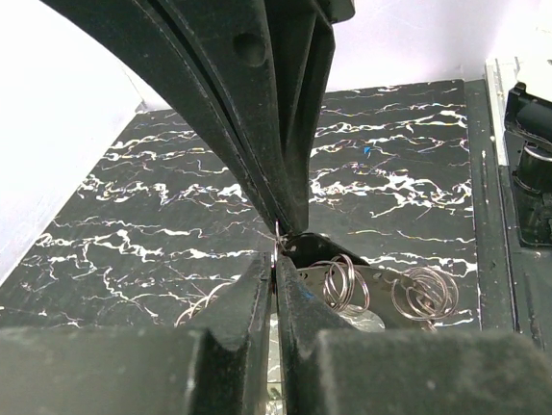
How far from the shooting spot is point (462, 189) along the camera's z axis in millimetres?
485

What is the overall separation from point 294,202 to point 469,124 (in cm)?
53.0

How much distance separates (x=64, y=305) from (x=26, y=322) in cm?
6.2

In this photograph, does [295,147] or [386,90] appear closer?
[295,147]

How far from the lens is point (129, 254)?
577 mm

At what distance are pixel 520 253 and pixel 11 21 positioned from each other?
33.15 inches

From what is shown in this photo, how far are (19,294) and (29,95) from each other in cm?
34.9

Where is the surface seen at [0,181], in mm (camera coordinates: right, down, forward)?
(-463, -44, 629)

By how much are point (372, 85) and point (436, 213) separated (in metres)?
0.329

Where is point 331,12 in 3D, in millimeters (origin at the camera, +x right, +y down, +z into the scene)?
(20, -70, 136)

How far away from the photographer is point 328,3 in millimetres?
131

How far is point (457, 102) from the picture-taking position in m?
0.604

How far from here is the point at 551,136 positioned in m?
0.366

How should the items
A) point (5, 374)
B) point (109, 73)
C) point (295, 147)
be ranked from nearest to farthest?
point (5, 374) → point (295, 147) → point (109, 73)

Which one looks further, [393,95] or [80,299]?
[393,95]

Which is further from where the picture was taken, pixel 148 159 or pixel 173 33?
pixel 148 159

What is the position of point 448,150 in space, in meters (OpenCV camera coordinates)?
(0.247, -0.081, 0.538)

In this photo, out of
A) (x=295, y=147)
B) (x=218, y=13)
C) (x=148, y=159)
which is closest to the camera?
(x=218, y=13)

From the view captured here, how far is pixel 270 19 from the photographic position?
125mm

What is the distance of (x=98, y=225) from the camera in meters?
0.648

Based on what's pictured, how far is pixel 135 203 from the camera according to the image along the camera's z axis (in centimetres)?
66.1

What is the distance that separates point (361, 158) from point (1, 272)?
0.620 m

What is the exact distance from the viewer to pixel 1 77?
0.632m
